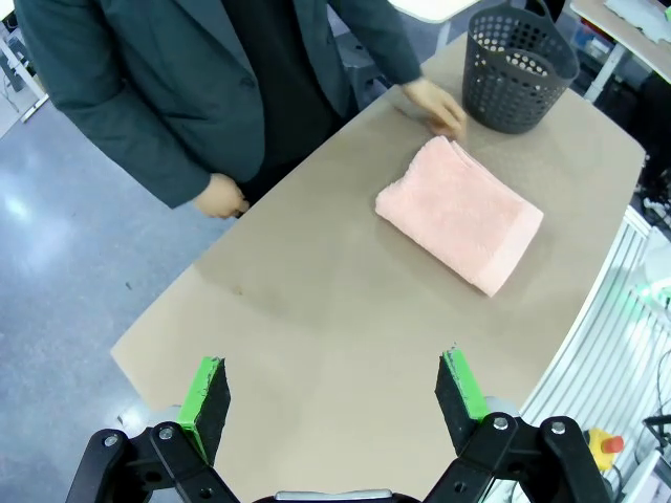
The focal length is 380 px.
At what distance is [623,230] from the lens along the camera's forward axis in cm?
82.3

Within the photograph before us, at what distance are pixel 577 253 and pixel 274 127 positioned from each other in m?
0.628

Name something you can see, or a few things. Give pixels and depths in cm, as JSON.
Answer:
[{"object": "towel", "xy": [458, 214], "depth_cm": 61.6}]

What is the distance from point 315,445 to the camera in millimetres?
546

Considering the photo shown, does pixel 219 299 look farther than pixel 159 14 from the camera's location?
Yes

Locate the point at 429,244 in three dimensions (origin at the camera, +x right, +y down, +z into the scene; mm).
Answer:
(157, -22, 614)

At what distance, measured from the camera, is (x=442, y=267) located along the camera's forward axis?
0.647m

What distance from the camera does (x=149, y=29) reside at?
37.1 centimetres

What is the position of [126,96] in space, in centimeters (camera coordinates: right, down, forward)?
(-29.1, -22.6, 44.6)

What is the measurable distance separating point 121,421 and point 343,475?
1.319m

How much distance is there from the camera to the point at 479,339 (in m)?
0.599

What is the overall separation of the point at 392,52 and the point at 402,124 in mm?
176

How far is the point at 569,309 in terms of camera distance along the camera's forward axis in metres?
0.608

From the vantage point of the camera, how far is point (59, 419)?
1.360m

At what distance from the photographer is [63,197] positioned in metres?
1.816

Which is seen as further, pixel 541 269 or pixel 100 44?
pixel 541 269

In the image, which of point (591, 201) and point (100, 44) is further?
point (591, 201)

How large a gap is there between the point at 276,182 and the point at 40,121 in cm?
259.5
